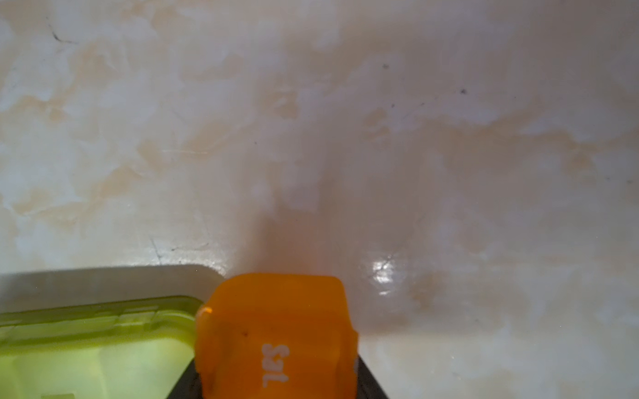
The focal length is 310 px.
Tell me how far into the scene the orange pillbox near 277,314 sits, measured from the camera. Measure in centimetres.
Roughly 7.9 centimetres.
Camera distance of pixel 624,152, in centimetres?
Roughly 11.3 centimetres.
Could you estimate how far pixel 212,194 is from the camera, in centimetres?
Roughly 10.4 centimetres.
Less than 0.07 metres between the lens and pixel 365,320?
No.
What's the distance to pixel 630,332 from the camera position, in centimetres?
Roughly 12.8 centimetres.
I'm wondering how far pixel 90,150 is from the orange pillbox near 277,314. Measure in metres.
Roughly 0.082 metres.
